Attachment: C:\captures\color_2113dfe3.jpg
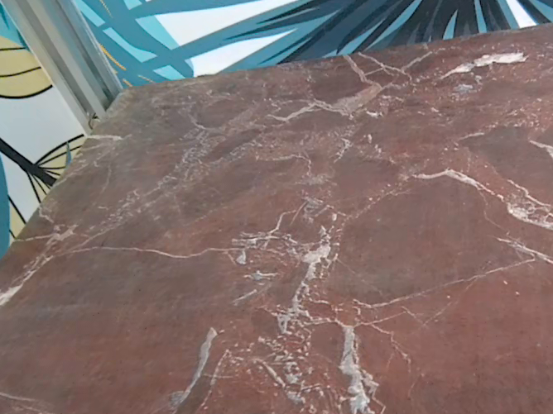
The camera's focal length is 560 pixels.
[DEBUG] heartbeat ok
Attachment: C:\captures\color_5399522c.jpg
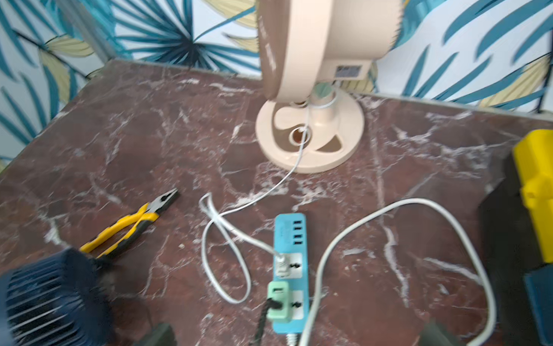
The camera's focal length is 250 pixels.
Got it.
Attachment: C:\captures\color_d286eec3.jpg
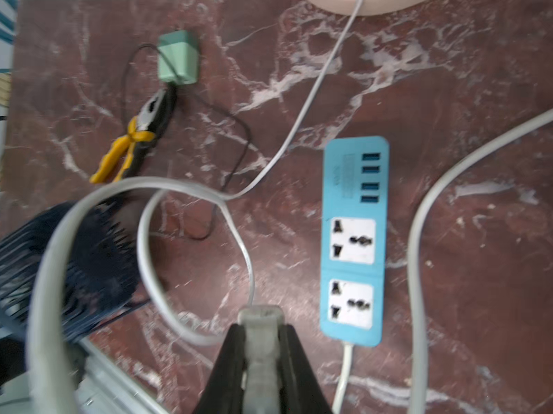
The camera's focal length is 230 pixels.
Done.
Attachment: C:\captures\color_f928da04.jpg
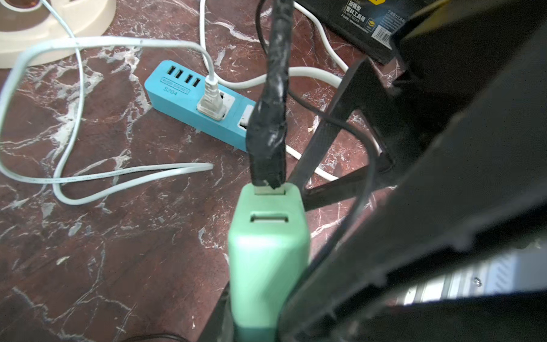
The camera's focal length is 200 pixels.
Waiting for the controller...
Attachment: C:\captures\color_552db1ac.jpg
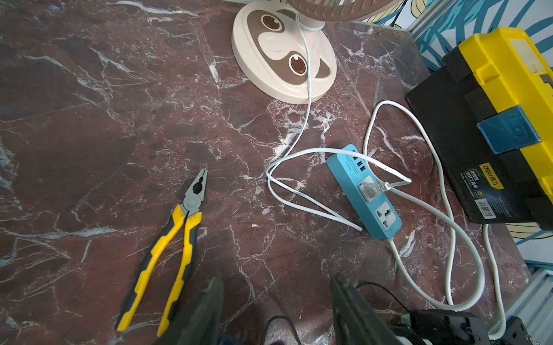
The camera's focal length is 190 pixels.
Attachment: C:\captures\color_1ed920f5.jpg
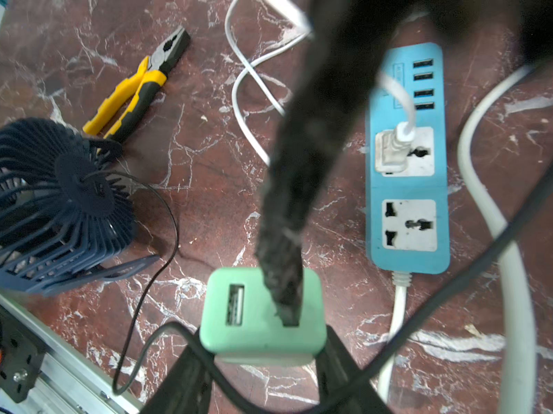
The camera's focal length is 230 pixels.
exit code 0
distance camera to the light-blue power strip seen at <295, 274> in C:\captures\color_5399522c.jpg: 35.4 cm
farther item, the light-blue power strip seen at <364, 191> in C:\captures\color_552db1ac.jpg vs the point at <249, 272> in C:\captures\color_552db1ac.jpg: The light-blue power strip seen at <364, 191> in C:\captures\color_552db1ac.jpg
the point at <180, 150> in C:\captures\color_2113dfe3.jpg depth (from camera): 39.4 cm
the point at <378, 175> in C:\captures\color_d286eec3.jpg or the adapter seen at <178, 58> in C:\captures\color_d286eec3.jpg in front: The point at <378, 175> in C:\captures\color_d286eec3.jpg
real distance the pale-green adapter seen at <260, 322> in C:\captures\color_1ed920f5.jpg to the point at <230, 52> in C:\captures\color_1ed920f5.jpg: 27.3 cm
